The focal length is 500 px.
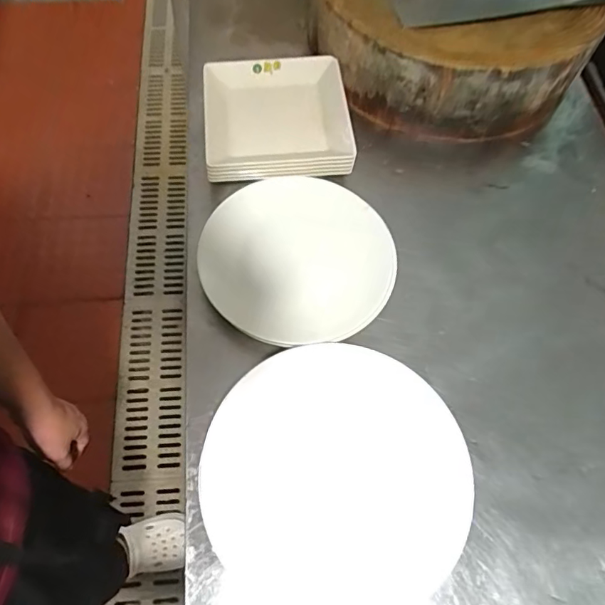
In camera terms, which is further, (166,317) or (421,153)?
(166,317)

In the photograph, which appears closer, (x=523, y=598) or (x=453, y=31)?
(x=523, y=598)

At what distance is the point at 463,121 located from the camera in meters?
0.69

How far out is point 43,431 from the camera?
568mm

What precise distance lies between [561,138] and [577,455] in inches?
18.85

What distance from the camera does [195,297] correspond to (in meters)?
0.58

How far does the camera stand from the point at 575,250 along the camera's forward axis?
2.068ft

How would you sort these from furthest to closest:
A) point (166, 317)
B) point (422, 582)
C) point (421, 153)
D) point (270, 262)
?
point (166, 317) → point (421, 153) → point (270, 262) → point (422, 582)

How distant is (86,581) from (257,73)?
2.317 feet

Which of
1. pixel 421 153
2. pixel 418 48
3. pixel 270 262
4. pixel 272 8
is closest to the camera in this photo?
pixel 270 262

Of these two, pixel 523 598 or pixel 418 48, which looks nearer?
pixel 523 598

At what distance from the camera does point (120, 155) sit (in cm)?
184.9

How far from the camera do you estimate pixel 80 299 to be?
4.960ft

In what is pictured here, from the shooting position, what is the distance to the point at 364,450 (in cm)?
49.8

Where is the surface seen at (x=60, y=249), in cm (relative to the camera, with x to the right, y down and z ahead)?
(-84.2, -18.5, 168.1)

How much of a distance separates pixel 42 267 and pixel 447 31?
1.47 metres

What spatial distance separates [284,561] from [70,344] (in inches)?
47.74

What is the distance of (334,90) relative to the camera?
69.0 centimetres

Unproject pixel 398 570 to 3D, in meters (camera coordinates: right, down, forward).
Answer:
(0.087, 0.245, 0.458)

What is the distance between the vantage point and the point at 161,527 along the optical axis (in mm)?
1158

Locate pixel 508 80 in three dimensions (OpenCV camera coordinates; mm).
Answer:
(257, -278, 642)

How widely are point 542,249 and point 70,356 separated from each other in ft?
4.29

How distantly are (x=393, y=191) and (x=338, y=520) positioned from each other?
1.384 feet
